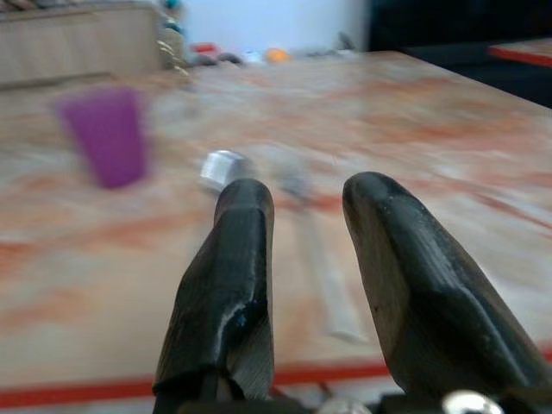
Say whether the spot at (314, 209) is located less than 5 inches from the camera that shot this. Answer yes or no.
No.
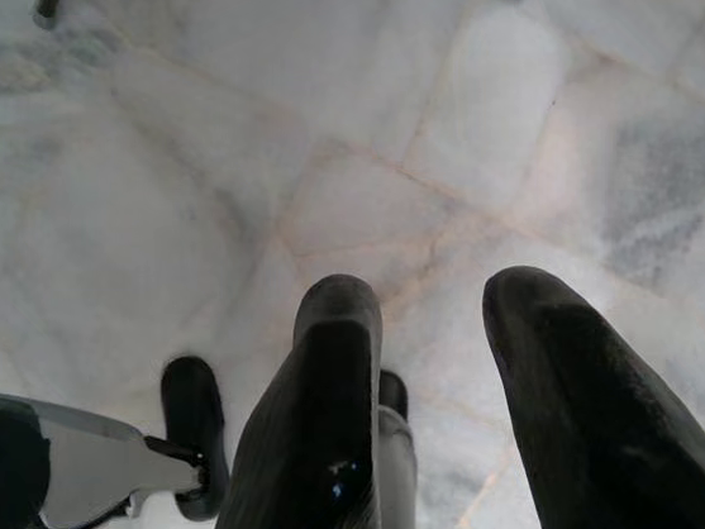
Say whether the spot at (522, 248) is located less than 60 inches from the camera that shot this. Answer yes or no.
Yes.
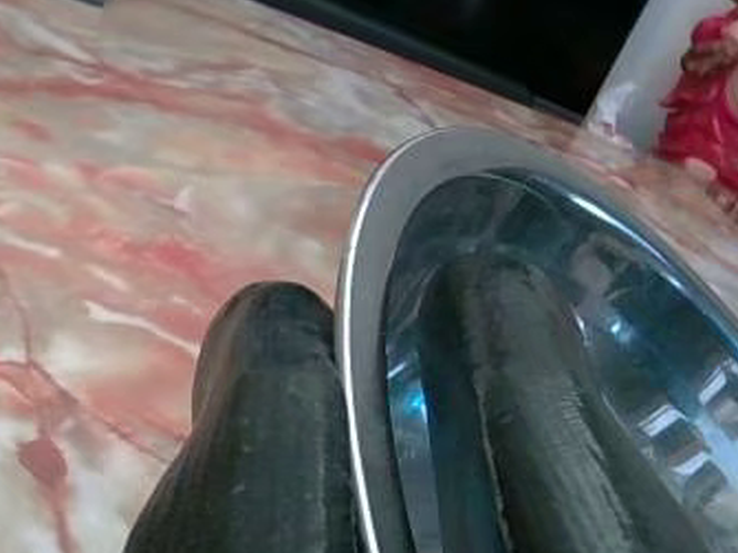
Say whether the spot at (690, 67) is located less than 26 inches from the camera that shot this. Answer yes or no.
No.
